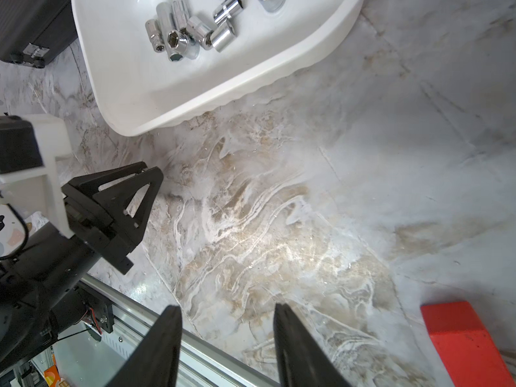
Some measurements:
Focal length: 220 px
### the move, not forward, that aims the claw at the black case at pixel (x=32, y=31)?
left: 0.263 m / up: 0.137 m

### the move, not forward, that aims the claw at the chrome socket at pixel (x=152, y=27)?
left: 0.084 m / up: 0.131 m

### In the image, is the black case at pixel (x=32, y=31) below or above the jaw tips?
above

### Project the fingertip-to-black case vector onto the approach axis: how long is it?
0.280 m

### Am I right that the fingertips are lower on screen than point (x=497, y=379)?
no

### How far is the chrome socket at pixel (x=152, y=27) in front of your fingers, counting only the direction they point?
0.219 m

